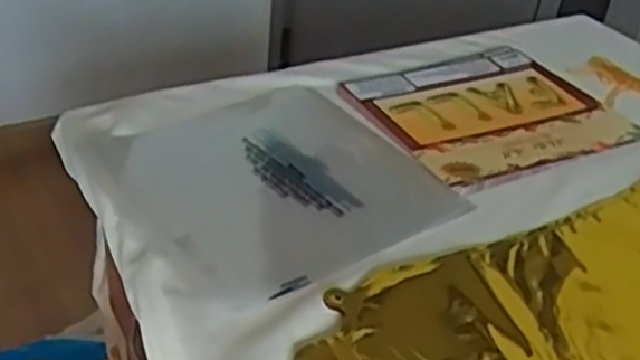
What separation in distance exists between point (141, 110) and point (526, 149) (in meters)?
0.31

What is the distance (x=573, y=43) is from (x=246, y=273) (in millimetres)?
529

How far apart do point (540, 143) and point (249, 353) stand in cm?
32.5

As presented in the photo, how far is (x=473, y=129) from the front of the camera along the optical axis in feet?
2.20

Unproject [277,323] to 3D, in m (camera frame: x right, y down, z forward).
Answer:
(-0.025, 0.083, 0.475)

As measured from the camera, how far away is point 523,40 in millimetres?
871

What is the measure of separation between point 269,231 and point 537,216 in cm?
19.7

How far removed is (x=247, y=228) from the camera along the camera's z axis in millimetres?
547

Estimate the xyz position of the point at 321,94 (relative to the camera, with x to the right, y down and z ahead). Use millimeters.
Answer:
(1, -72, 701)

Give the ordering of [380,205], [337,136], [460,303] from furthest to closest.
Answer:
1. [337,136]
2. [380,205]
3. [460,303]

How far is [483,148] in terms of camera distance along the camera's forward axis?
0.65m

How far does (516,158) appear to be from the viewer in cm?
64.2

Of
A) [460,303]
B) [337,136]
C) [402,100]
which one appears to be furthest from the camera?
[402,100]

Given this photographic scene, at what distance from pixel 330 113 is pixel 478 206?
0.15 meters

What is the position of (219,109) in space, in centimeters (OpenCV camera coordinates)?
(-8.2, -5.7, 66.7)

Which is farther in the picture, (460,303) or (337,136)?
(337,136)

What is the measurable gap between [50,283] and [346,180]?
1269 mm

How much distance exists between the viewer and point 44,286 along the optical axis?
1.70m

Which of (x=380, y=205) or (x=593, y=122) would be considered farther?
(x=593, y=122)

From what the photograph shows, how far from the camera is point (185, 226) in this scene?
54.1 cm

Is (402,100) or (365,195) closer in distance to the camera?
(365,195)

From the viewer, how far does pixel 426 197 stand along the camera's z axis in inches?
23.39

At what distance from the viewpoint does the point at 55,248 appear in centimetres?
175.4
